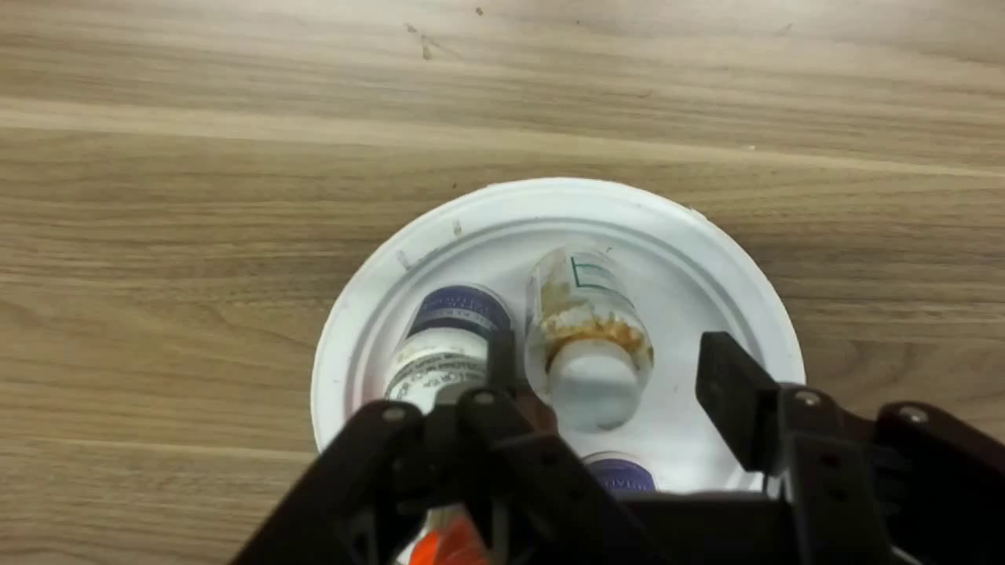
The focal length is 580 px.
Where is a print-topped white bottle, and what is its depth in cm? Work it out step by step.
Location: (587, 346)
Edge pixels: (524, 365), (637, 316)
Apparent size = √((637 - 524)² + (365 - 316)²) = 123 px
Actual size ≈ 3.9 cm
Distance from the camera = focal length × actual size / apparent size = 580 × 3.9 / 123 = 18.4 cm
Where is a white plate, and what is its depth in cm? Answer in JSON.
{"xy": [476, 242], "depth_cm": 23.9}
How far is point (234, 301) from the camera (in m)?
0.26
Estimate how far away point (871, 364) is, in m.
0.26
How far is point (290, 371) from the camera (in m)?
0.27
